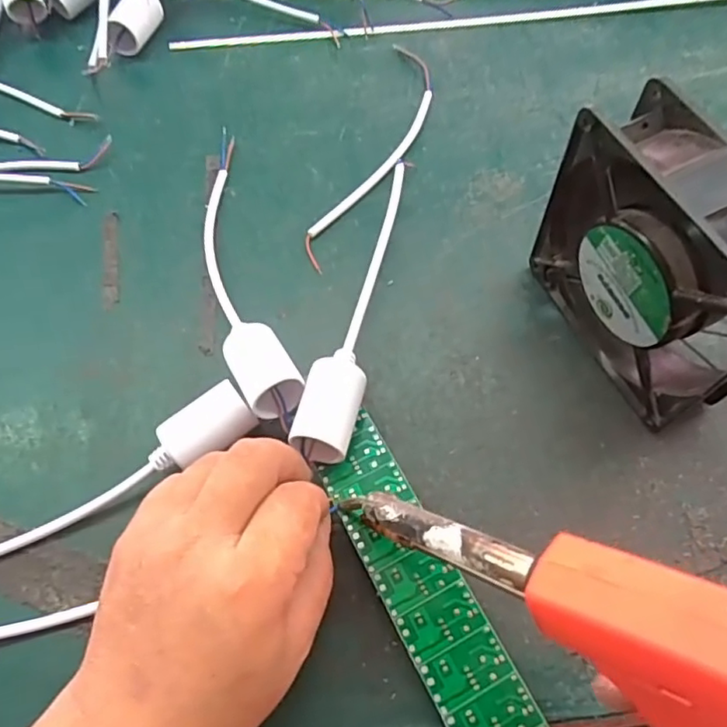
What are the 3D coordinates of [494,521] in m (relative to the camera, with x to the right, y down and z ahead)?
(0.064, 0.077, 0.287)

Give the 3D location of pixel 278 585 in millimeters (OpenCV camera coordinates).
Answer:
(-30, 79, 210)

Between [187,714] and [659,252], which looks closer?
[187,714]

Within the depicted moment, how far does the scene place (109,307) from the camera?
344 mm

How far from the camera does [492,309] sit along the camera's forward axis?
34.2cm

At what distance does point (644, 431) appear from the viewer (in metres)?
0.306

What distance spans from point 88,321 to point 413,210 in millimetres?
206

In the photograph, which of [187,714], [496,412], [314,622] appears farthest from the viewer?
[496,412]

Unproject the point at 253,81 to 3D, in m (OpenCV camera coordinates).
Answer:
(-0.079, -0.204, 0.427)

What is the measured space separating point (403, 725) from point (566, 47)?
1.493 ft

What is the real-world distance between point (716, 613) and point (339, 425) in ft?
0.523

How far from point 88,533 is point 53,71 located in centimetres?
34.8

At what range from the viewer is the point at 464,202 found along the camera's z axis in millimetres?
375

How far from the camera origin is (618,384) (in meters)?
0.317

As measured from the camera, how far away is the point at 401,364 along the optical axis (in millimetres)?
326

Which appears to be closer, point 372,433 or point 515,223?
point 372,433

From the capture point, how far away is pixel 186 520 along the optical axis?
21.9 centimetres

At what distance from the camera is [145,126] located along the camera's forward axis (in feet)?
1.344

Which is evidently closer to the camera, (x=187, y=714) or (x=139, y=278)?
(x=187, y=714)

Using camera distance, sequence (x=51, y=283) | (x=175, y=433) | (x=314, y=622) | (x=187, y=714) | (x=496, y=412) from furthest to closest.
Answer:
1. (x=51, y=283)
2. (x=496, y=412)
3. (x=175, y=433)
4. (x=314, y=622)
5. (x=187, y=714)

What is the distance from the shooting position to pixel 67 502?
0.294 meters

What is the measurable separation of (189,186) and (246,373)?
0.526ft

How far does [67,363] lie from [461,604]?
0.796 ft
